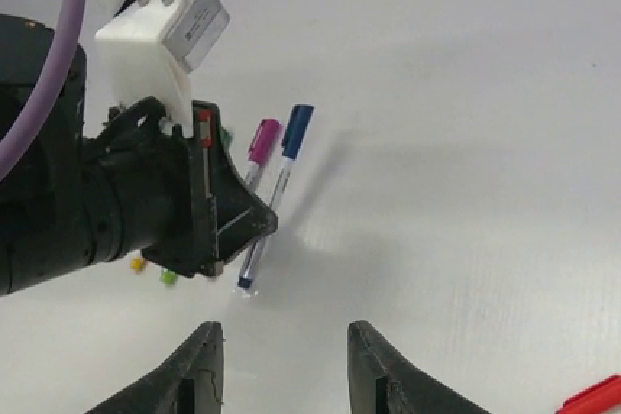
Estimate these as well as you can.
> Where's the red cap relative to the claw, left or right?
right
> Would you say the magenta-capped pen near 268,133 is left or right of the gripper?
left
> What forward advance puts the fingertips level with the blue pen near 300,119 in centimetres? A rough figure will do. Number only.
27
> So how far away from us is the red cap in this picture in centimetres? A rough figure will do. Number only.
29
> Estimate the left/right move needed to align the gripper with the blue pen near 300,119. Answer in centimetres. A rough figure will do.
right 1
